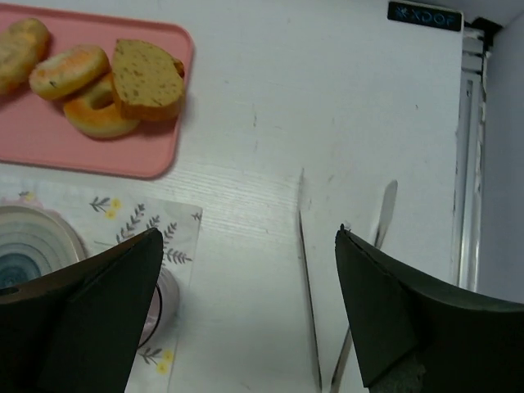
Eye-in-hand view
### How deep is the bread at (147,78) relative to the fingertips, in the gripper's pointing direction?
roughly 27.0 centimeters

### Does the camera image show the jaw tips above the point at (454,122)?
no

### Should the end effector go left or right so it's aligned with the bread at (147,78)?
left

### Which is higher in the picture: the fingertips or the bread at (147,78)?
the bread at (147,78)

